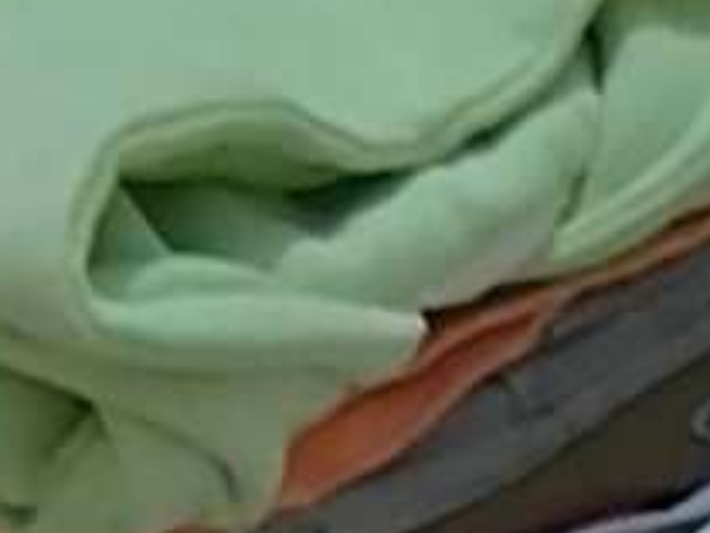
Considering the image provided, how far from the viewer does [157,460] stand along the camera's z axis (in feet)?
1.43

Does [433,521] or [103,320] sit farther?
[433,521]

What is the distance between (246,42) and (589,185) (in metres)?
0.10

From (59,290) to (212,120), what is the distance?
6.4 cm

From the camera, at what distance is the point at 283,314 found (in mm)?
433

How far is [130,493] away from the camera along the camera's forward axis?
43.8 cm

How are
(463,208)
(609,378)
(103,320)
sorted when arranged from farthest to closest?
(609,378)
(463,208)
(103,320)

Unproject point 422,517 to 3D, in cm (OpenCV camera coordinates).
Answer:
(1.7, 6.4, 52.0)

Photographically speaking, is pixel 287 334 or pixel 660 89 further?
pixel 660 89

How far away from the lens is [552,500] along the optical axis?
0.54 meters

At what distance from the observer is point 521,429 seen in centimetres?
53.4

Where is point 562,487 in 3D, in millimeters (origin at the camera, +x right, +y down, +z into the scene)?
(55, 58, 537)

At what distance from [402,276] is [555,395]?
0.256 ft

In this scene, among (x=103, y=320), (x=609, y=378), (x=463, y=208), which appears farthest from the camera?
(x=609, y=378)

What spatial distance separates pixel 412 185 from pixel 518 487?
0.09 meters

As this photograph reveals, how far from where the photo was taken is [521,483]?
0.53 meters

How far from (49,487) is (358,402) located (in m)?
0.10

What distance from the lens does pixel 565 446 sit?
54.0 cm

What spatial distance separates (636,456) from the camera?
0.55 metres

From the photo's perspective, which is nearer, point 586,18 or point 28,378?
point 28,378

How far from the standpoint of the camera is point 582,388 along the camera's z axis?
543mm

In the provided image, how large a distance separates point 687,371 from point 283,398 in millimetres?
156

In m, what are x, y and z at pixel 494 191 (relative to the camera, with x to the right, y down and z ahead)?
(0.034, -0.018, 0.503)
